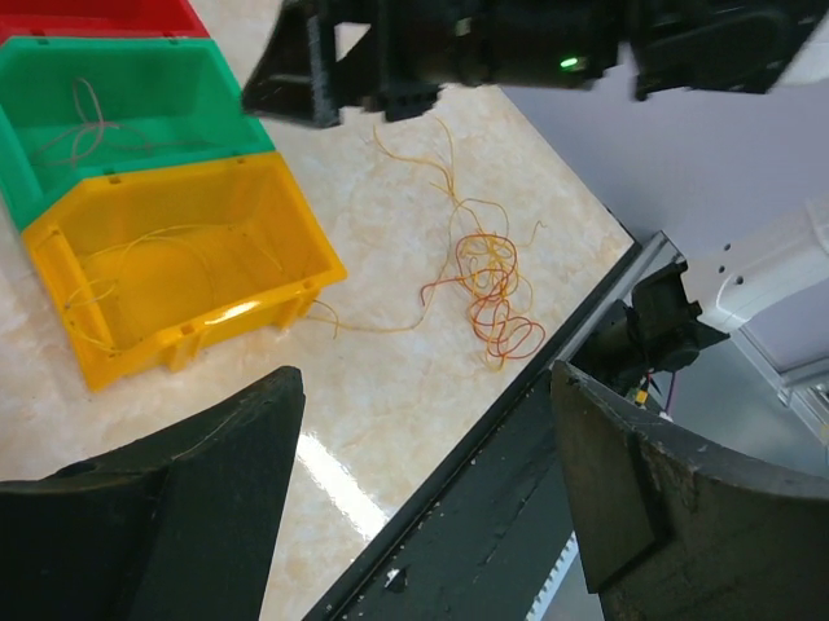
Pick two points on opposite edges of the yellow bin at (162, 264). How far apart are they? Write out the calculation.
True size: about 17.9 cm
Opposite edges: (55, 305), (306, 205)
Size in pixels = sqrt((306 - 55)^2 + (305 - 205)^2) = 270 px
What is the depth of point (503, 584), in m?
0.41
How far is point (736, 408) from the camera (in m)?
0.68
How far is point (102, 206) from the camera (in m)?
0.33
